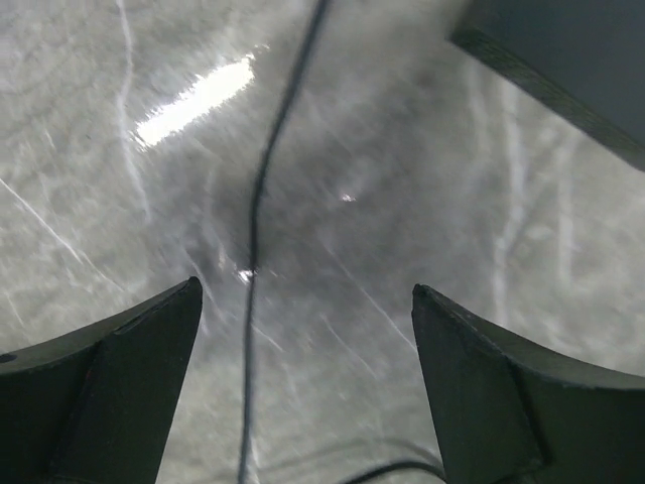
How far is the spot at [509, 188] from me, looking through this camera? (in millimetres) 159
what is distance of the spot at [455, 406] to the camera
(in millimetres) 102
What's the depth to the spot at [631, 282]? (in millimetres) 180
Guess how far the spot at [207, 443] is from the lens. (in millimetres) 197
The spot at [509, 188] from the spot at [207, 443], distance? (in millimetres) 185
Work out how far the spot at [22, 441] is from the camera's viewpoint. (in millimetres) 63
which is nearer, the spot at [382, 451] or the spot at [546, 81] spot at [546, 81]
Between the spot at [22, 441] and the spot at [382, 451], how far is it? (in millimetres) 182
